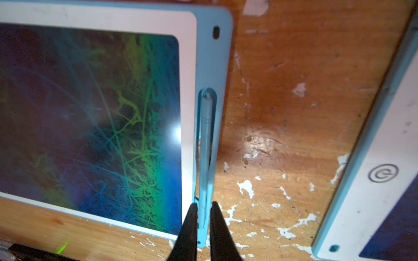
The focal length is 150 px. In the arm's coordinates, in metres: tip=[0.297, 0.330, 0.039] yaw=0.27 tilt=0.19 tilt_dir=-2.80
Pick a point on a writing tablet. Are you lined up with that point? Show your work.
Writing tablet: pixel (90, 113)
Going straight down, the gripper lands at: (211, 188)
Offset right in the image ~ -0.085 m
Offset up in the image ~ 0.050 m
Image right, in the arm's axes = (cos(yaw), sin(yaw)) = (cos(0.27), sin(0.27)) = (0.964, 0.267)
Image up, in the arm's axes = (-sin(yaw), cos(yaw)) = (-0.267, 0.964)
Move = offset right * image right + offset up * image up = -0.085 * (0.964, 0.267) + 0.050 * (-0.267, 0.964) = (-0.095, 0.026) m
New position = tip + move = (0.297, 0.330) + (-0.095, 0.026) = (0.202, 0.356) m
Length of the move = sqrt((-0.095)**2 + 0.026**2) = 0.098 m
Lined up (within 0.02 m)? 0.098 >= 0.02, so no
